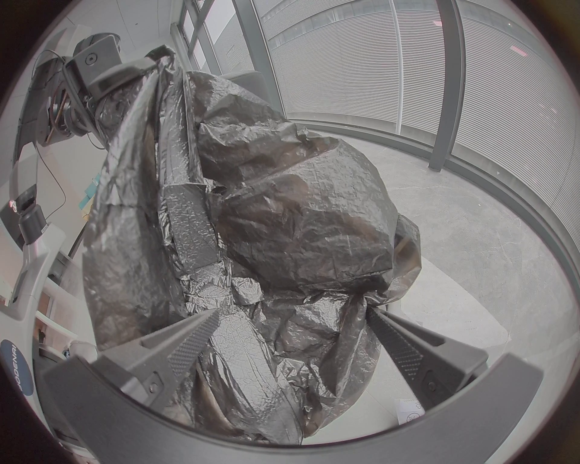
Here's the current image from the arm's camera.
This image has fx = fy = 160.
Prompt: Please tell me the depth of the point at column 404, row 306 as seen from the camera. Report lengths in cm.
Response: Estimated at 27.9 cm.

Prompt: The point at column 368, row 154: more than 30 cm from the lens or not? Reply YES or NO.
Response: YES

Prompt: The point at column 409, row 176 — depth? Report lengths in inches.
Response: Its depth is about 19.3 in.

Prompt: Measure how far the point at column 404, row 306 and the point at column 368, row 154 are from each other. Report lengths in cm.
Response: roughly 66.5 cm

